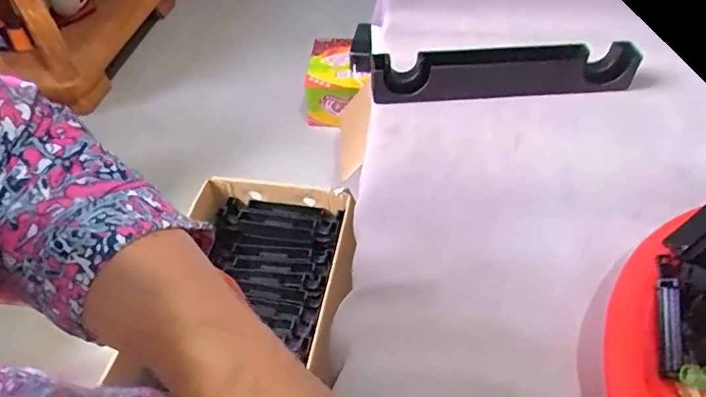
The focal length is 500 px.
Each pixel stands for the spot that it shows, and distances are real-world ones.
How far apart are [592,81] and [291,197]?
1.818 ft

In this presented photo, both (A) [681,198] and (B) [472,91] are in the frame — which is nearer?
(A) [681,198]

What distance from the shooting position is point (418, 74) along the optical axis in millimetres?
383

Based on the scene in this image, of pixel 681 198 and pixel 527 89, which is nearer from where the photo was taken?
pixel 681 198

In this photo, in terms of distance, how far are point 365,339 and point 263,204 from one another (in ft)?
2.01

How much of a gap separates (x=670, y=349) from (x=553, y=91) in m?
0.23

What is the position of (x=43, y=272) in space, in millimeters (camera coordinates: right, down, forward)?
(-135, 32, 218)

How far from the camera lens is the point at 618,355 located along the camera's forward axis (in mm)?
232

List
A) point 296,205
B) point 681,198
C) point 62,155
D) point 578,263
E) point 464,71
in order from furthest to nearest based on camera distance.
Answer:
point 296,205, point 464,71, point 681,198, point 578,263, point 62,155

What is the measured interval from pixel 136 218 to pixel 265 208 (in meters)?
0.62

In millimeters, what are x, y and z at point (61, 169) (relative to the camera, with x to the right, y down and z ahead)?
(-137, -14, 234)

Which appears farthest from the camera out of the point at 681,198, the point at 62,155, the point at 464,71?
the point at 464,71

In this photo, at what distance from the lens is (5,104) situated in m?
0.23

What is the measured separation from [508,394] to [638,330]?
6.8cm

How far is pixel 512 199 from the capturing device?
0.31 m

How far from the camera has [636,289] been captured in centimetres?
24.3

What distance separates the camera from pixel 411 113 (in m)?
0.37

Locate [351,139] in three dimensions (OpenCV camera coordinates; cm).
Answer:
(-0.4, -14.5, 123.5)

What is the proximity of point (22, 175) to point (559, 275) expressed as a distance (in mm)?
269

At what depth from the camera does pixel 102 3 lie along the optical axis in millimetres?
1559

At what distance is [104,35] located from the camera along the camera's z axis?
5.237ft

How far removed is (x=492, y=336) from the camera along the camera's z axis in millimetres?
255
